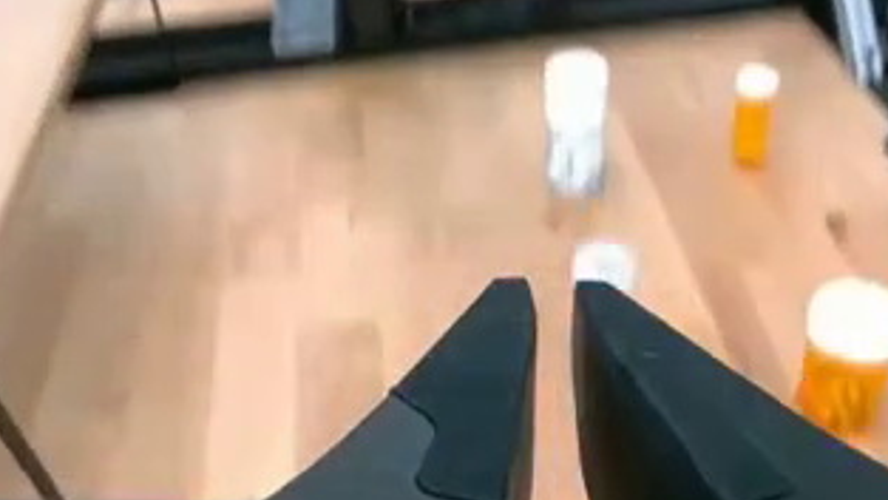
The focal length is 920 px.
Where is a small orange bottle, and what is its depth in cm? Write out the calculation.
Pixel: (756, 83)
Opposite edges: (751, 166), (758, 64)
Span in pixels = sqrt((758 - 751)**2 + (166 - 64)**2) = 102 px
Physical span ~ 6.9 cm
Distance = focal length * physical span / span in pixels = 920 * 6.9 / 102 = 62.2 cm
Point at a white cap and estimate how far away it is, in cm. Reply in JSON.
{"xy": [855, 308], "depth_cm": 43.1}
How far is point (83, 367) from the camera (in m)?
0.517
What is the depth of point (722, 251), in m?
0.559
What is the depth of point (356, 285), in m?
0.554
